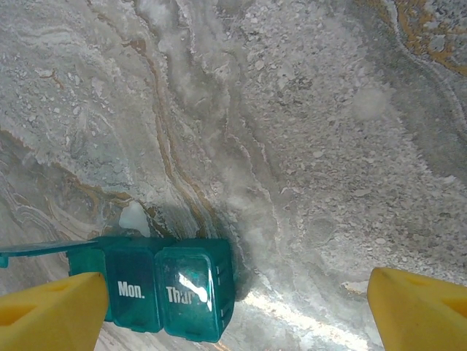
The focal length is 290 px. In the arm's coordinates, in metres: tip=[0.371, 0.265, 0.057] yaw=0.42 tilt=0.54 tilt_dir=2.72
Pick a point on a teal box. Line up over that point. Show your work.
Teal box: pixel (195, 284)
Spot straight below the gripper: (269, 249)
Gap right in the image ≈ -0.026 m
Gap up in the image ≈ -0.011 m
Image right, in the arm's axes = (cos(yaw), sin(yaw)) = (cos(0.42), sin(0.42)) = (0.913, 0.408)
Image up, in the arm's axes = (-sin(yaw), cos(yaw)) = (-0.408, 0.913)
Move = gap right * image right + gap up * image up = -0.026 * (0.913, 0.408) + (-0.011) * (-0.408, 0.913) = (-0.019, -0.021) m
New position = tip + move = (0.371, 0.265) + (-0.019, -0.021) = (0.352, 0.244) m
Distance to move = sqrt((-0.019)^2 + (-0.021)^2) = 0.028 m
Lined up before the move (within 0.02 m)? 0.028 >= 0.02, so no
